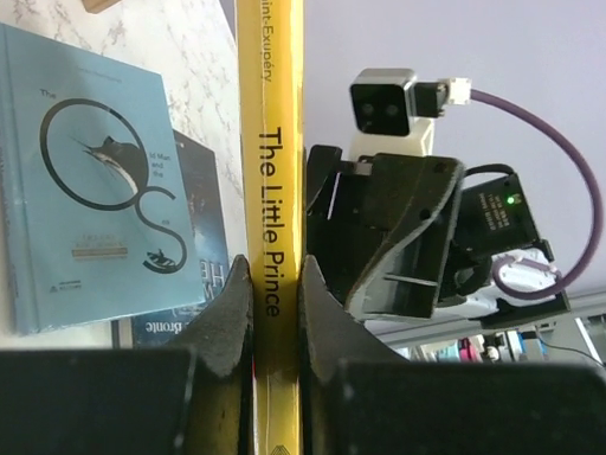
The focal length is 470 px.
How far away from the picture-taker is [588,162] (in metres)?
0.710

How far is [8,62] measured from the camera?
0.302 metres

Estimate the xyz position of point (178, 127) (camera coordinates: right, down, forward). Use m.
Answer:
(-0.140, -0.112, 0.508)

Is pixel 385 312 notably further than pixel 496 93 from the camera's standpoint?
No

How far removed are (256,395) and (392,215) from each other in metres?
0.193

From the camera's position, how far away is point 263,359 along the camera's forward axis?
4.93 inches

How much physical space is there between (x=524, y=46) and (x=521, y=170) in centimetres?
18.4

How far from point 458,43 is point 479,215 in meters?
0.450

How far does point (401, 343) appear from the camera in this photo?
0.839 meters

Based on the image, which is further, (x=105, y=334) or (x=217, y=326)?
(x=105, y=334)

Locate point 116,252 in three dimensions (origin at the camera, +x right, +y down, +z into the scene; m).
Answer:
(-0.135, 0.018, 0.331)

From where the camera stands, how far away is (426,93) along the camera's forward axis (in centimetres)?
30.7

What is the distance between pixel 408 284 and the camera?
0.274 m

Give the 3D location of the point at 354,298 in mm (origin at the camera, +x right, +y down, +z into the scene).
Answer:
(24, 33, 224)

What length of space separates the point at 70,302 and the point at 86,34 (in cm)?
25.3

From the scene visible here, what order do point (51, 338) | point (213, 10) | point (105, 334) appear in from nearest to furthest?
point (51, 338) < point (105, 334) < point (213, 10)

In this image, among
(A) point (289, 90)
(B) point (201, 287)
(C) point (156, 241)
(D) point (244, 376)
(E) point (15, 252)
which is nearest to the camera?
(D) point (244, 376)

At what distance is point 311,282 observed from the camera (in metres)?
0.119

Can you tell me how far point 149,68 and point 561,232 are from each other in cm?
66.2

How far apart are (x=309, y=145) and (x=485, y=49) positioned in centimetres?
31.1

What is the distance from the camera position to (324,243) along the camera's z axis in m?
0.311

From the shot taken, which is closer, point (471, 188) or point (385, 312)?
point (385, 312)

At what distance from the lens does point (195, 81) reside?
57.6 cm
